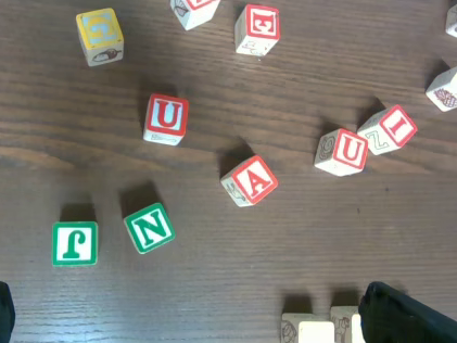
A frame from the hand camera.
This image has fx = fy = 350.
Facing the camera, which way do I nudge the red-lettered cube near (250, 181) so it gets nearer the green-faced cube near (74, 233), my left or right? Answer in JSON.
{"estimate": "right"}
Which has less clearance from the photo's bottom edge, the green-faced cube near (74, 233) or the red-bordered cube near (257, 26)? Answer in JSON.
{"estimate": "the green-faced cube"}
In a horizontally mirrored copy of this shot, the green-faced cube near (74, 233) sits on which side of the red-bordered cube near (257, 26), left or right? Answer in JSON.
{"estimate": "right"}
